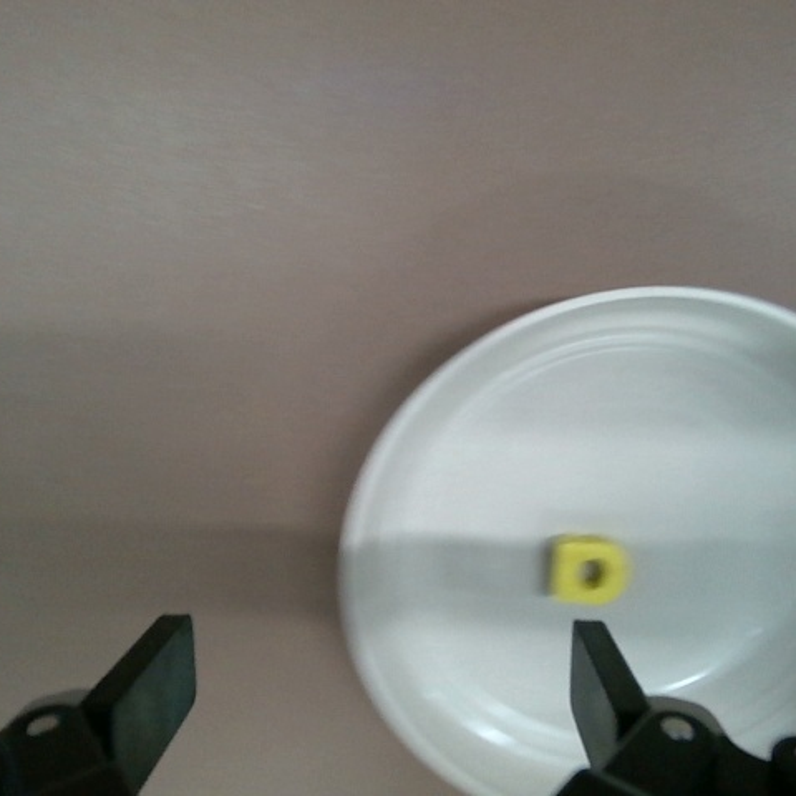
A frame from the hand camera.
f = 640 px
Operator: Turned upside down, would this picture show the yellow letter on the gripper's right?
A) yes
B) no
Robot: B
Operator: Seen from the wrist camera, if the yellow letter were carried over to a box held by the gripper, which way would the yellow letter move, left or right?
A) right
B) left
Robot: B
